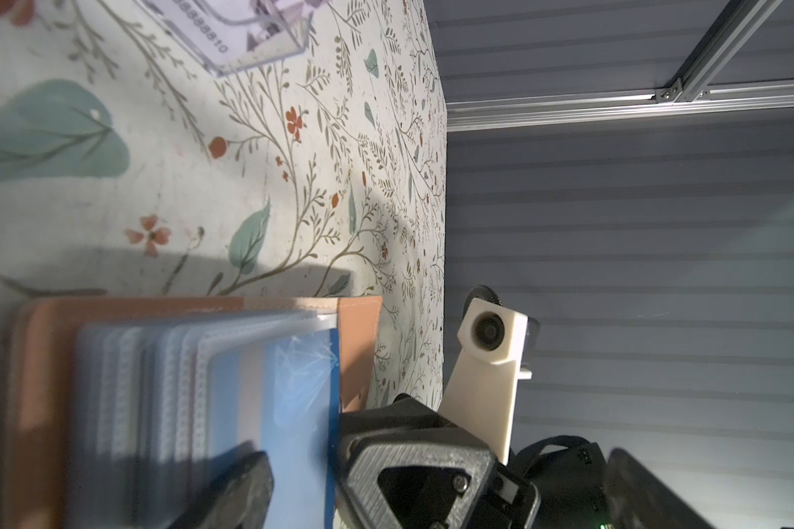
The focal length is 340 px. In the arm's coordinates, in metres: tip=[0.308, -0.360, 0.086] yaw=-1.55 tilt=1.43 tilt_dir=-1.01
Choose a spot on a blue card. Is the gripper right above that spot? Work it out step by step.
Blue card: pixel (293, 418)
Spot straight below the gripper: (196, 454)
Gap right in the picture ~ 0.010 m
Gap up in the picture ~ 0.009 m
Picture right, in the arm's axes = (cos(yaw), sin(yaw)) = (cos(-1.55), sin(-1.55)) = (0.021, -1.000)
Picture up, in the arm's axes = (-sin(yaw), cos(yaw)) = (1.000, 0.021)
Move = gap right * picture right + gap up * picture up = 0.010 * (0.021, -1.000) + 0.009 * (1.000, 0.021) = (0.009, -0.010) m
Target = tip + move = (0.308, -0.360) + (0.009, -0.010) = (0.317, -0.370) m
Length of the move = sqrt(0.009**2 + (-0.010)**2) = 0.013 m
Lined up (within 0.02 m)? 0.013 < 0.02, so yes
